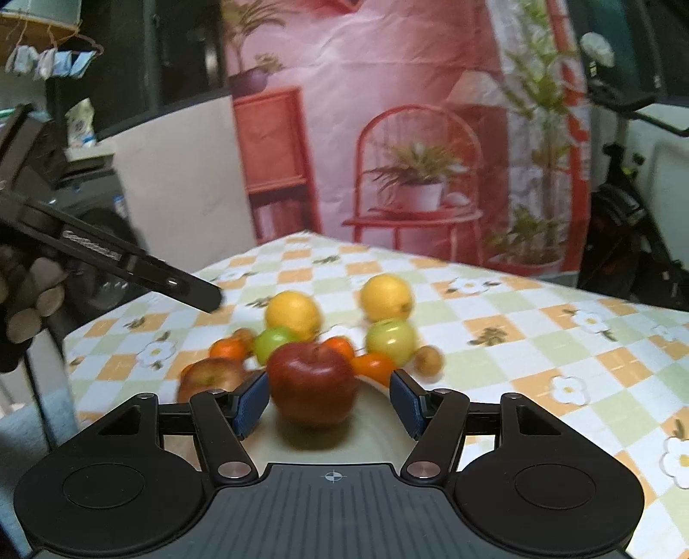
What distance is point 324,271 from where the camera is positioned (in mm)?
533

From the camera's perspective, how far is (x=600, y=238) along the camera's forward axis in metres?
0.929

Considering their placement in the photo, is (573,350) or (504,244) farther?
(504,244)

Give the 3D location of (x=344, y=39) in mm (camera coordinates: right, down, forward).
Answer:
(45, -774, 717)

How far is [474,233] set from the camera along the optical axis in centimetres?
99.2

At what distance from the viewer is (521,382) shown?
24.1cm

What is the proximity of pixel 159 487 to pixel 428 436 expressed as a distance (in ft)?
0.203

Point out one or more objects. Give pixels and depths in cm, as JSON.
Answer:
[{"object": "plate", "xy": [379, 413], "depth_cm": 22.1}]

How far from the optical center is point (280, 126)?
2.752ft

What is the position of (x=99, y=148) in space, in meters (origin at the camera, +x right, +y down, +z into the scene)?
(-0.993, -0.660, 1.008)

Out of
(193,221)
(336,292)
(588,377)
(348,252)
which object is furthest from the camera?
(193,221)

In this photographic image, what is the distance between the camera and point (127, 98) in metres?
1.107

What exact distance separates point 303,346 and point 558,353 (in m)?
0.253

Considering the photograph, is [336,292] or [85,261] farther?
[336,292]

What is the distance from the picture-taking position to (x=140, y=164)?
114.1 cm

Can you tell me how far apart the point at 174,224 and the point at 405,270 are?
1143 millimetres

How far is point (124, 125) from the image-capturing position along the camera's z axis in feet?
3.694

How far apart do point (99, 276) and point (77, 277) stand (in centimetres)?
10.8
